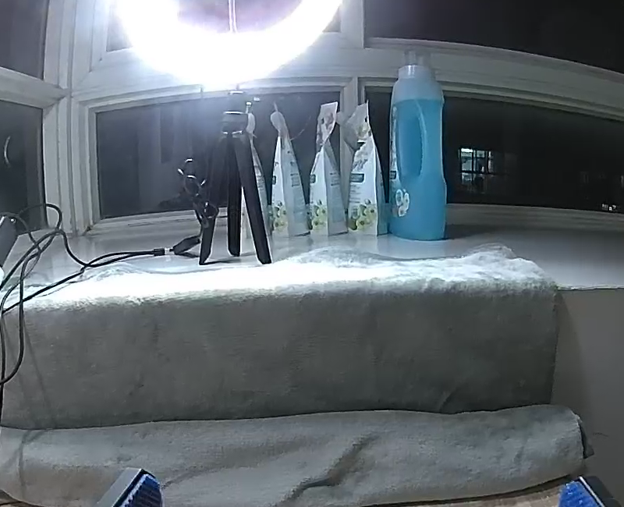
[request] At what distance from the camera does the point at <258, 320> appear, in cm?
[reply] 41.9
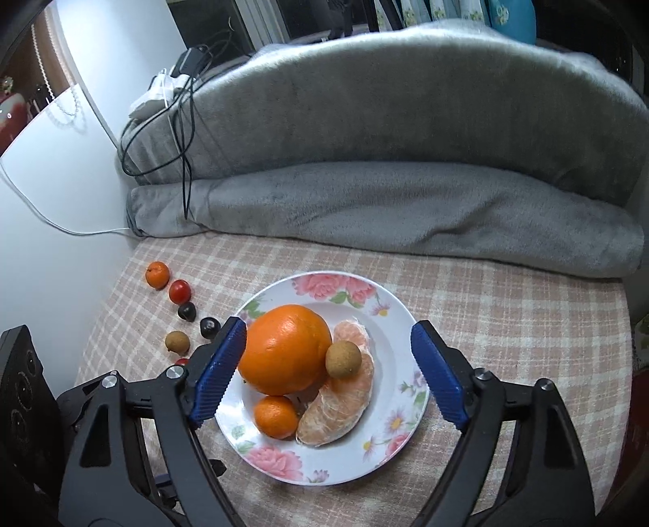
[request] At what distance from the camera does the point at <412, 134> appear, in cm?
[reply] 20.2
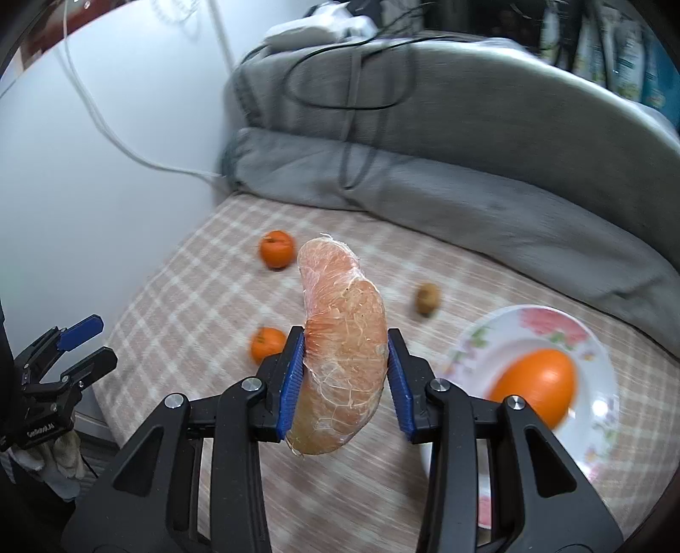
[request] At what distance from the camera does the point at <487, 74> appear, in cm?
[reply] 16.0
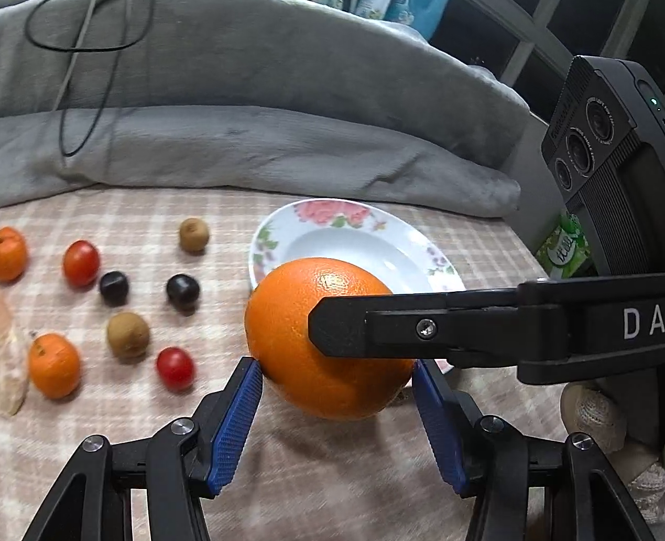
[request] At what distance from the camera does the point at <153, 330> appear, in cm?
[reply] 18.4
